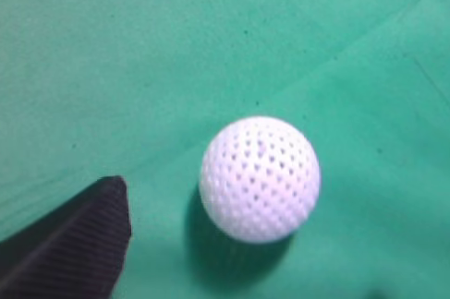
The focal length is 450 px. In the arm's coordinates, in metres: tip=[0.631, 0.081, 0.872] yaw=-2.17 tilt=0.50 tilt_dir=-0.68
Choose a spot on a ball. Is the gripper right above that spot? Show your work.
Ball: at (259, 185)
Spot straight below the gripper: (295, 205)
Gap right in the picture ~ -0.011 m
Gap up in the picture ~ 0.006 m
Picture right, in the arm's axes = (cos(yaw), sin(yaw)) = (cos(-2.17), sin(-2.17)) = (-0.564, -0.826)
Picture up, in the arm's axes = (-sin(yaw), cos(yaw)) = (0.826, -0.564)
Move = gap right * picture right + gap up * picture up = -0.011 * (-0.564, -0.826) + 0.006 * (0.826, -0.564) = (0.011, 0.006) m
Goal = tip + move = (0.631, 0.081) + (0.011, 0.006) = (0.642, 0.087) m
Distance to move = sqrt(0.011**2 + 0.006**2) = 0.013 m
Lined up (within 0.02 m)? 0.013 < 0.02, so yes
